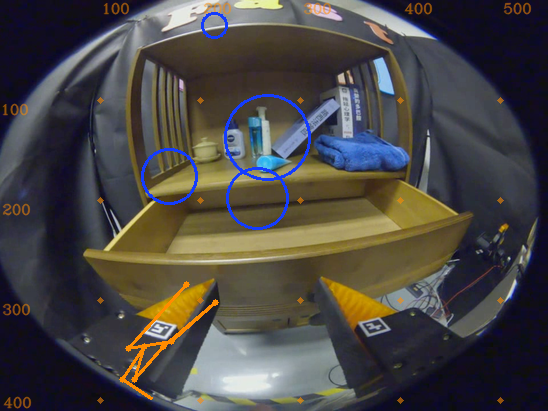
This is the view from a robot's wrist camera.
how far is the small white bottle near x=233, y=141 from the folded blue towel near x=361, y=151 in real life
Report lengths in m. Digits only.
0.368
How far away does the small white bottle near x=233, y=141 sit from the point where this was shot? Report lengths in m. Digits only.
0.522
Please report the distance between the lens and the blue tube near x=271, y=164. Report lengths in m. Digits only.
0.345
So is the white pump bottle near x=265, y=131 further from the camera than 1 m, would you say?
Nope.
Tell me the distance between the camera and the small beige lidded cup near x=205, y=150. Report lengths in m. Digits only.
0.513
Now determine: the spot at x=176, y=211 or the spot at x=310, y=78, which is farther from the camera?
spot at x=310, y=78
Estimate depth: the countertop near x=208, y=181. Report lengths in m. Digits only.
0.335
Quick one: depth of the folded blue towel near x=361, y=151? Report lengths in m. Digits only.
0.321
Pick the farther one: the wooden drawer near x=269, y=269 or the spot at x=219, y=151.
spot at x=219, y=151
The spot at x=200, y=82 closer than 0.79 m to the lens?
Yep.
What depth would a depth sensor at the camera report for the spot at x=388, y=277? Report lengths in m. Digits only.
0.160
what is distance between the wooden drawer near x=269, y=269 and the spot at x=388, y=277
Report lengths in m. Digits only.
0.134
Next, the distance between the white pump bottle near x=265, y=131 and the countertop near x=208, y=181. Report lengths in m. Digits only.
0.318
